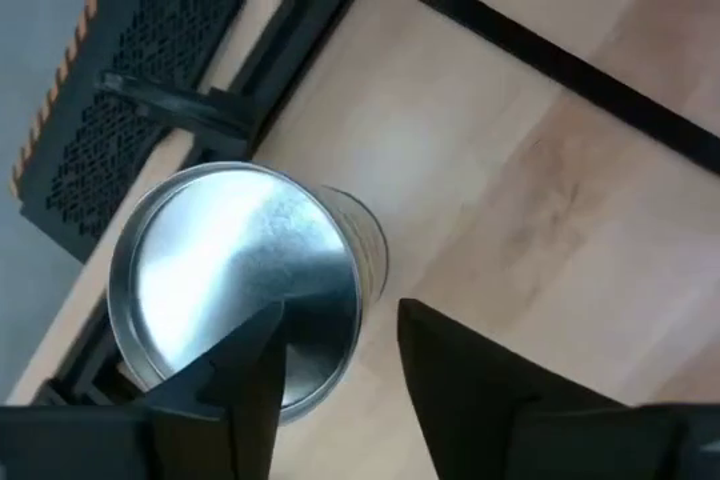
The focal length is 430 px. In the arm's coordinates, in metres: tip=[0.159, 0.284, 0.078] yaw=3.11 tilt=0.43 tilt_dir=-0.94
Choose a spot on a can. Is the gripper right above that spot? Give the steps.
Can: at (228, 279)
Going straight down, the gripper lands at: (338, 319)
Error right in the picture ≈ -0.029 m
Error up in the picture ≈ 0.010 m
Picture right, in the arm's axes = (cos(yaw), sin(yaw)) = (cos(3.11), sin(3.11)) = (-1.000, 0.032)
Picture up, in the arm's axes = (-sin(yaw), cos(yaw)) = (-0.032, -1.000)
Move = error right × picture right + error up × picture up = -0.029 × (-1.000, 0.032) + 0.010 × (-0.032, -1.000) = (0.029, -0.011) m
Goal = tip + move = (0.159, 0.284) + (0.029, -0.011) = (0.188, 0.273) m
Distance to move = √(0.029² + (-0.011)²) = 0.031 m
Lined up (within 0.02 m)? 0.031 ≥ 0.02, so no
